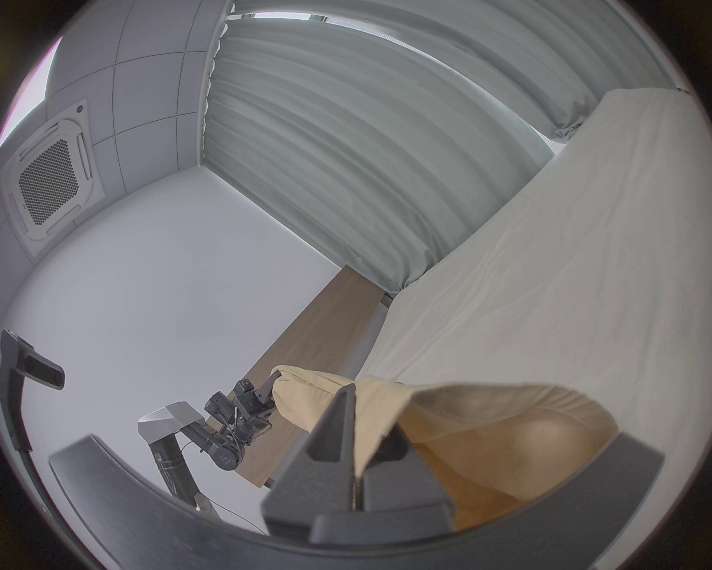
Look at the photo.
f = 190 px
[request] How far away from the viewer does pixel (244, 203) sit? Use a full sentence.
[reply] Pixel (244, 203) appears at a camera distance of 155.1 centimeters.
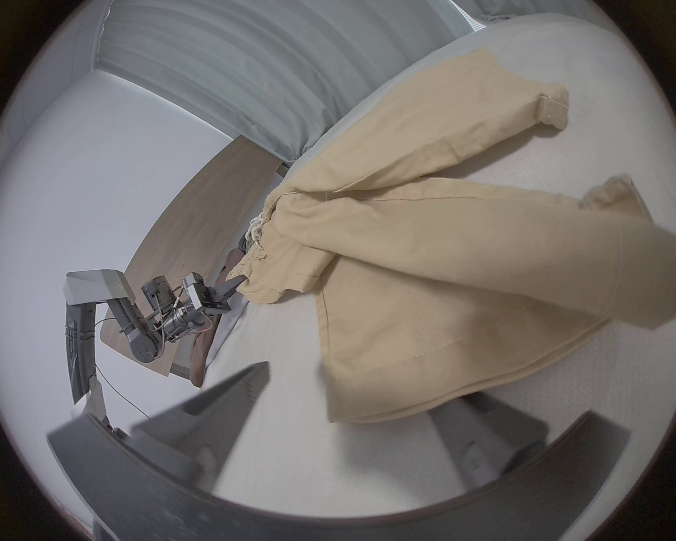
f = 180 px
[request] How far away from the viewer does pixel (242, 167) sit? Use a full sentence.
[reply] Pixel (242, 167) appears at a camera distance of 101.4 centimeters.
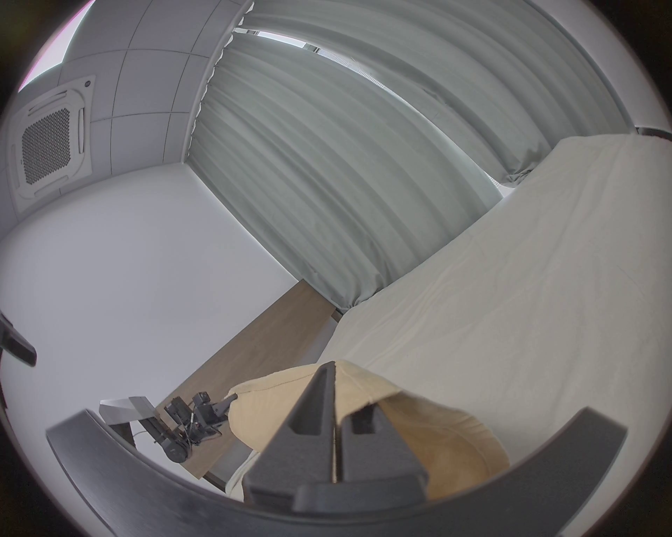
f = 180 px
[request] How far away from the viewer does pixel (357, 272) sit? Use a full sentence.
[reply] Pixel (357, 272) appears at a camera distance of 135.5 centimeters.
